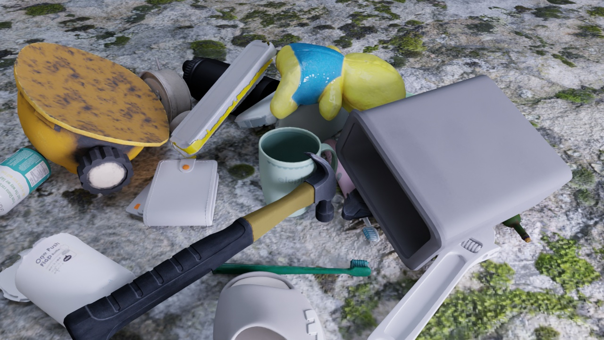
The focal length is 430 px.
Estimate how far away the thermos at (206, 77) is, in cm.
80.2
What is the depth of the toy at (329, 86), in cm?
64.6
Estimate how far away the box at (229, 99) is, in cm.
66.4
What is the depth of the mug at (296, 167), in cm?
59.3
